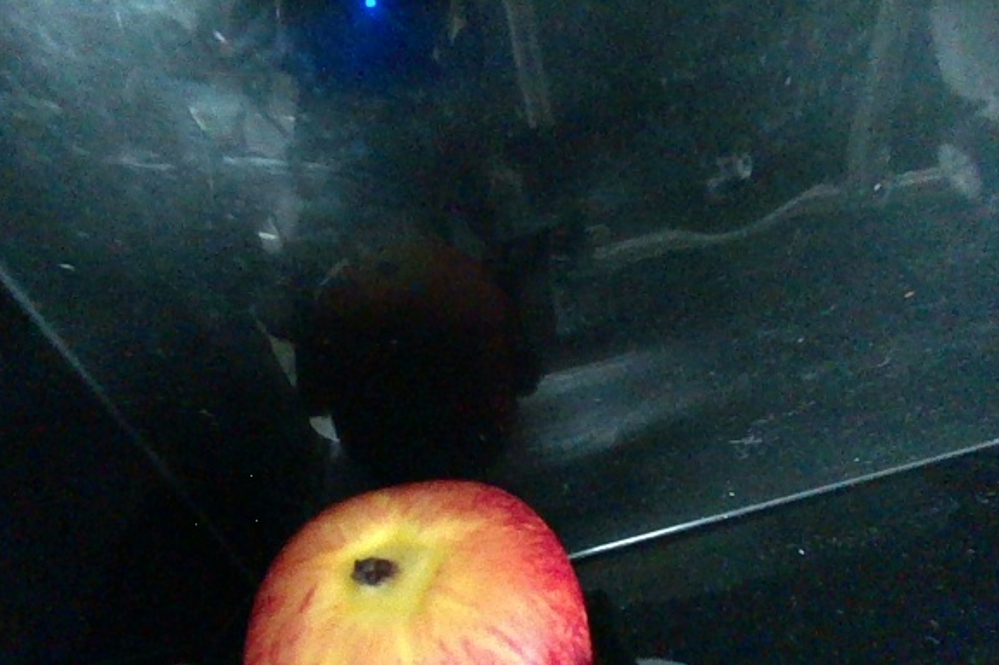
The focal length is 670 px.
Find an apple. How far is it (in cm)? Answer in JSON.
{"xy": [419, 643], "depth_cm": 11.0}
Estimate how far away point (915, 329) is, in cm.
17.0
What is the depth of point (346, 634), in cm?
11.2
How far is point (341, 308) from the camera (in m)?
0.151
